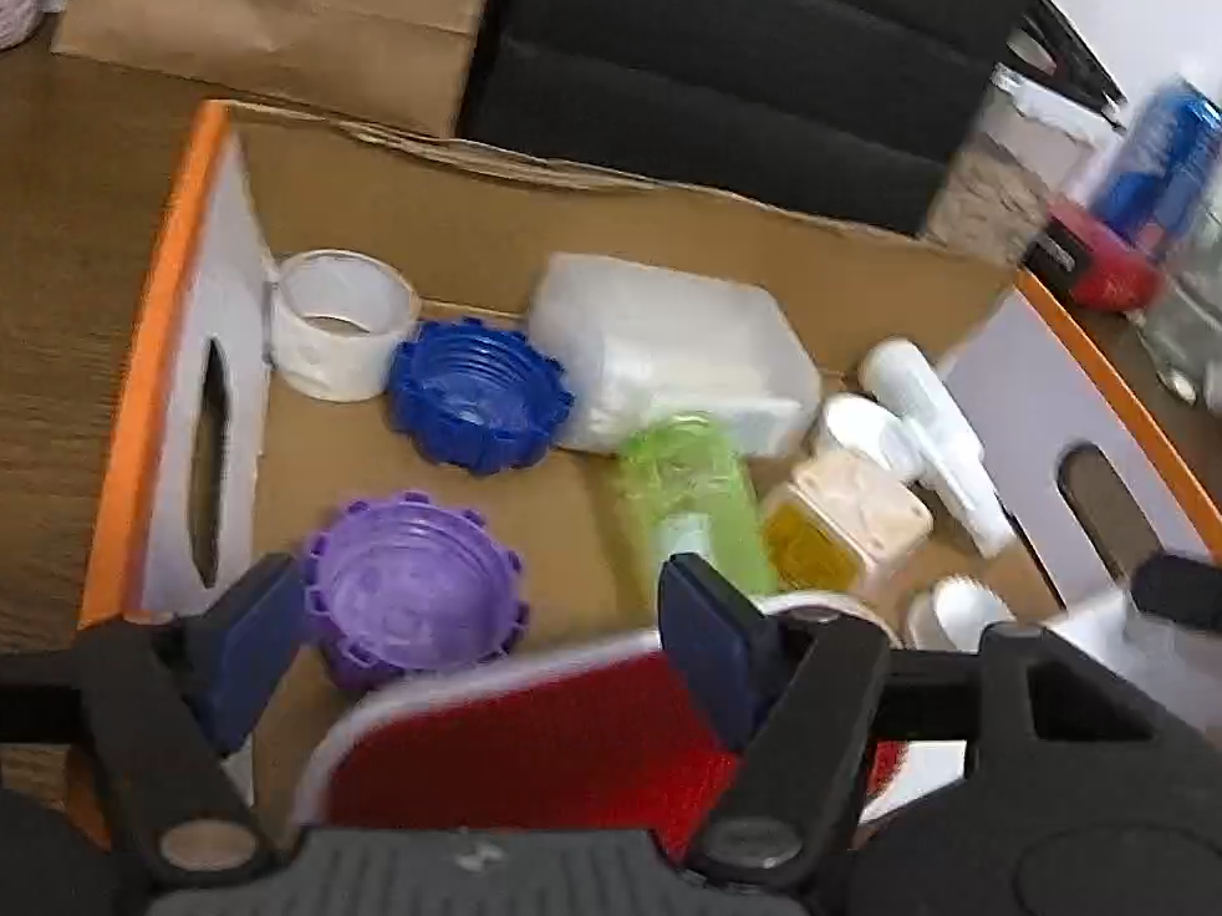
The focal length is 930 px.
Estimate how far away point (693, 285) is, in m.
0.309
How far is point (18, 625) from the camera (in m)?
0.192
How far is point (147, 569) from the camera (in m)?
0.141
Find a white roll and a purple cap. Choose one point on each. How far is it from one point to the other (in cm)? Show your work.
White roll: at (340, 309), depth ≈ 28.6 cm
Purple cap: at (410, 590), depth ≈ 21.1 cm
Gap across the image ≈ 7.3 cm
Depth gap = 28.6 - 21.1 = 7.5 cm
Straight-line distance = sqrt(gap across the image^2 + depth gap^2) = sqrt(7.3^2 + 7.5^2) = 10.5 cm
